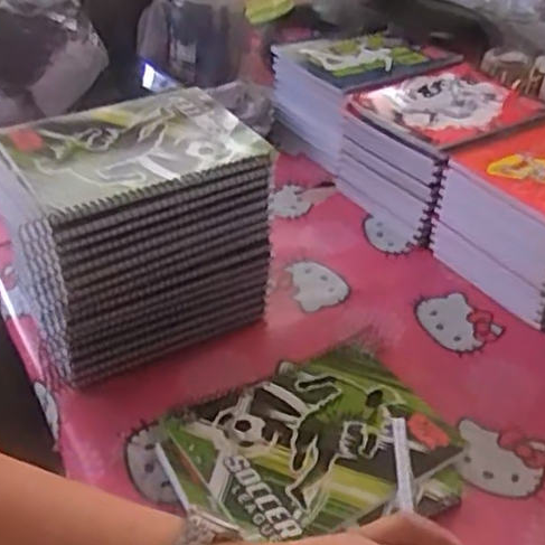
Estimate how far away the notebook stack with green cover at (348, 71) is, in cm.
101.1
